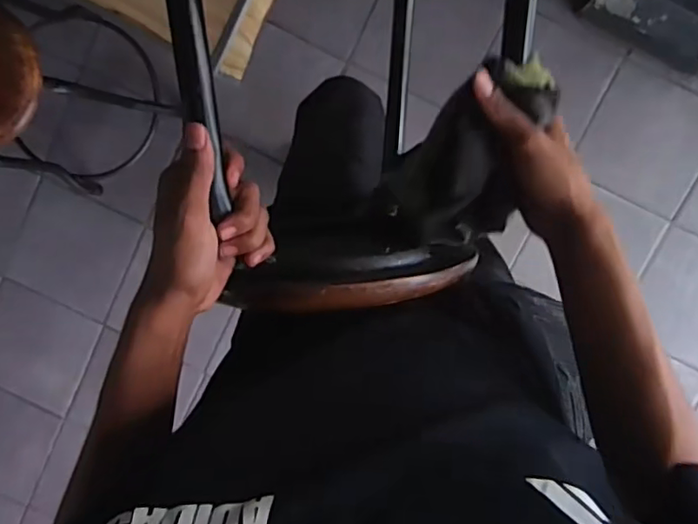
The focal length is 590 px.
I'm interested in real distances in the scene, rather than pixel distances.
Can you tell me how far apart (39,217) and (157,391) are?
4.360ft

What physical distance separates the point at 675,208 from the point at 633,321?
1.186 metres

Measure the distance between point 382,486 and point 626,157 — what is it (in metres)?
1.351

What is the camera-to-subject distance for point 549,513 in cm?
27.6

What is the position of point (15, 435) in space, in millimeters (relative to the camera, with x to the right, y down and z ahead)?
(-875, 456, 1563)

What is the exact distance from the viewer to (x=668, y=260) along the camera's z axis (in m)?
1.438

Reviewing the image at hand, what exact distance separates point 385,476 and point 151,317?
0.186 metres

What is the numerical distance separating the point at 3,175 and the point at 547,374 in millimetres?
1512

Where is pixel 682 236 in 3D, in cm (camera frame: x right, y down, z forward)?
(81.9, -6.2, 142.4)

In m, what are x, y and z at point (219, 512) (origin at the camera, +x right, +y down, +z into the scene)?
(-0.059, 0.114, 0.271)

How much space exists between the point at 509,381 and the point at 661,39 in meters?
1.138

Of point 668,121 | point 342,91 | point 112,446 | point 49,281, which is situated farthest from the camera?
point 49,281

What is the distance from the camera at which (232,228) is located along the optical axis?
39.8 centimetres

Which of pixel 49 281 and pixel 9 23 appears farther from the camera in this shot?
pixel 49 281

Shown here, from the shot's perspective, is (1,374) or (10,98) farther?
(1,374)

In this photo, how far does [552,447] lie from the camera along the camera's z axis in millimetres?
343

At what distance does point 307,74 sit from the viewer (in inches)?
53.44

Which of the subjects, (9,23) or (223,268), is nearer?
(223,268)

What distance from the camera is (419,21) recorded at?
1356 millimetres

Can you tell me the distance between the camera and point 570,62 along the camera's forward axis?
4.457 ft

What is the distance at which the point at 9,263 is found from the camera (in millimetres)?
1546

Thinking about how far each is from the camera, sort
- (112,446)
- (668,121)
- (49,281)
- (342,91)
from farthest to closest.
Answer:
(49,281)
(668,121)
(342,91)
(112,446)

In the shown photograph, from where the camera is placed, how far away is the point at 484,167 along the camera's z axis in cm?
43.6
